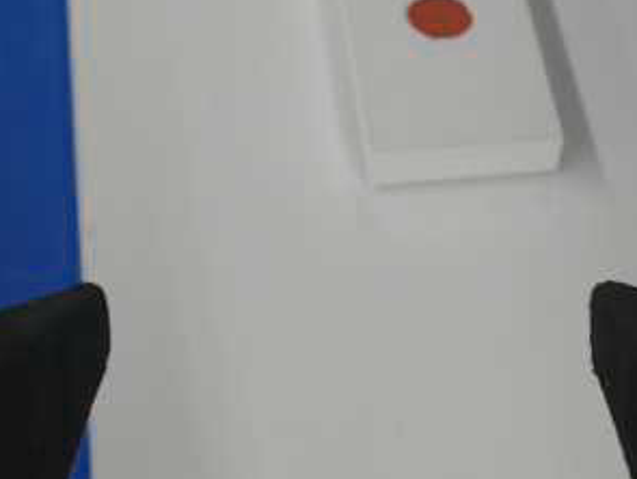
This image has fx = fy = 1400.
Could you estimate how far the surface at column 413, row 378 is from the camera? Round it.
It's 14 inches away.

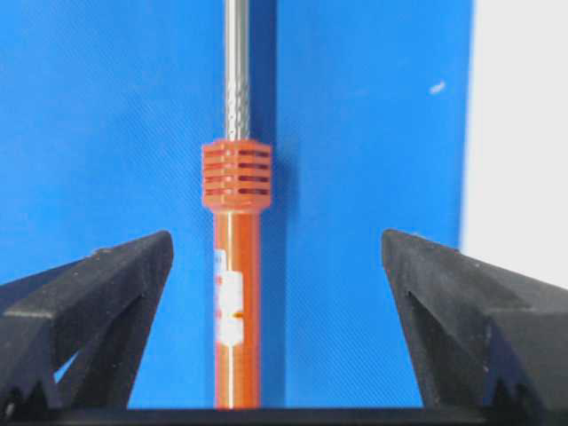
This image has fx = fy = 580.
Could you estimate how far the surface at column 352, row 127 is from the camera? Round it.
It's 8 inches away.

